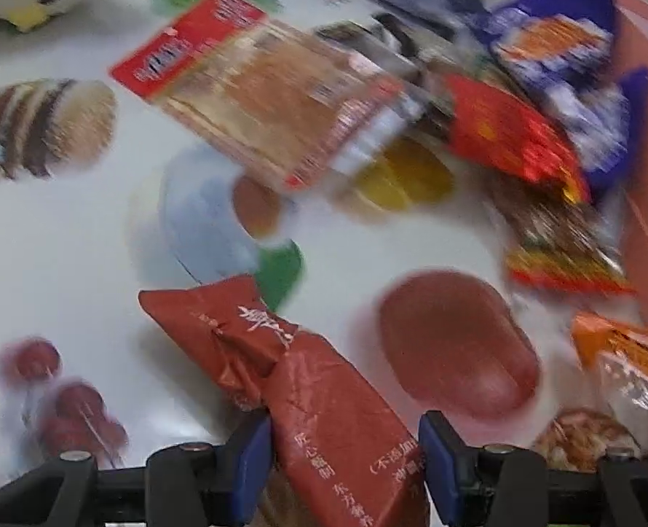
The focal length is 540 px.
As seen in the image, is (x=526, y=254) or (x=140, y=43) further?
(x=140, y=43)

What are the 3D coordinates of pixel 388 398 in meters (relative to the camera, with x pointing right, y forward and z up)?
(0.026, 0.219, -0.055)

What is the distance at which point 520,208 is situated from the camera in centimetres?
29.2

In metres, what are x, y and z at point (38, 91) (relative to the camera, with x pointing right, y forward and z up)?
(-0.176, 0.292, 0.107)

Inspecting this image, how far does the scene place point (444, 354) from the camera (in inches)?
9.46

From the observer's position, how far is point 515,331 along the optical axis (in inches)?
10.27

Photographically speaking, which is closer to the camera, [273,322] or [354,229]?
[273,322]

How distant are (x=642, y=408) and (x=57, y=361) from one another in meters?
0.22

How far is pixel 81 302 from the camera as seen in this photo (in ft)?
0.69

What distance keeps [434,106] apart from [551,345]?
0.16m

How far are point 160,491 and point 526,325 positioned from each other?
0.740 feet

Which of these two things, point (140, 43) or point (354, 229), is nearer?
point (354, 229)

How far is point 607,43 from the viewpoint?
0.33 m

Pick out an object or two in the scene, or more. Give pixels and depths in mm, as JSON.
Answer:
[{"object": "dark red pack", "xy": [320, 421], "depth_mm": 147}]

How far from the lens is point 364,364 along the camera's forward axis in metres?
0.23

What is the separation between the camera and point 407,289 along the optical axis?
0.26m

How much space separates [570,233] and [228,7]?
0.27 m

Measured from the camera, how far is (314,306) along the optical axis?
0.787 ft
